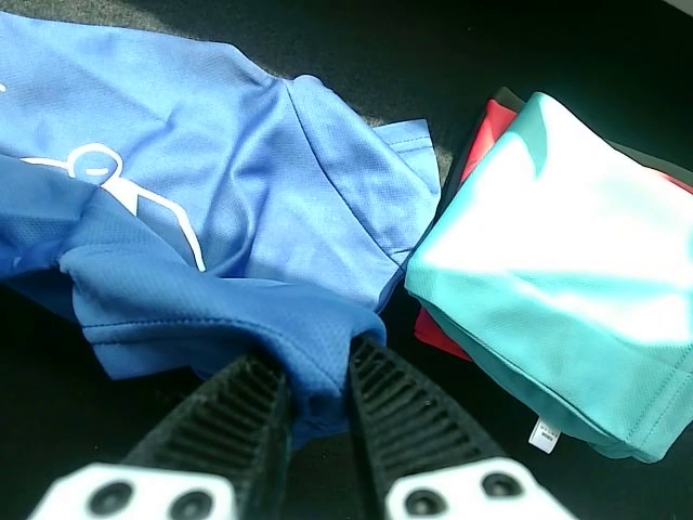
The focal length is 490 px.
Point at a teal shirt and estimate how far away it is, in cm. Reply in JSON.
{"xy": [563, 282], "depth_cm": 24.4}
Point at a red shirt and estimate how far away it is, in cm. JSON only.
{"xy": [489, 135], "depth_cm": 27.8}
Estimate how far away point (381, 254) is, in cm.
29.3
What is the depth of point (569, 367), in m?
0.243
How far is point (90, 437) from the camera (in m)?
0.256
